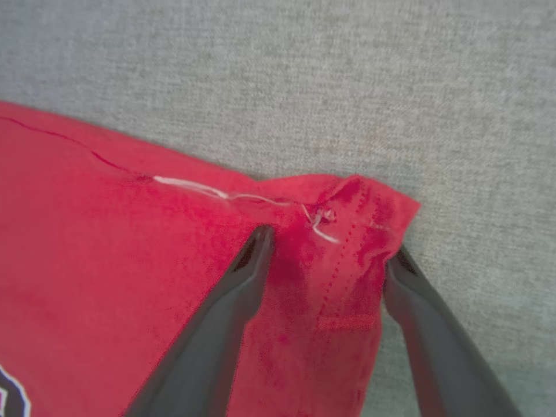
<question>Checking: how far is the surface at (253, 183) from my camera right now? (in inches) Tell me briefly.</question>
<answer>Estimated at 4.0in.</answer>
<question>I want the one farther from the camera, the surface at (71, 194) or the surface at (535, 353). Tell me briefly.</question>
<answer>The surface at (71, 194), it's more distant.</answer>
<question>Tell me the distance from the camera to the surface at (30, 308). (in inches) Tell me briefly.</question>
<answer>Depth: 5.5in.</answer>
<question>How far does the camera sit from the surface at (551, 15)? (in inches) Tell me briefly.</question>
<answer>2.8in from the camera.</answer>
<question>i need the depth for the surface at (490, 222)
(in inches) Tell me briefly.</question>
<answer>3.3in or so.</answer>
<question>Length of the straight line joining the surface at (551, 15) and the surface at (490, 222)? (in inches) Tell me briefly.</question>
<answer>Looks like 2.6in.</answer>
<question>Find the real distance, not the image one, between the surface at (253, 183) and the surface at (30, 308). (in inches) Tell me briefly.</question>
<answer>Straight line: 4.9in.</answer>
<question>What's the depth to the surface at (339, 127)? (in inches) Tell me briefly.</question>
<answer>About 3.7in.</answer>
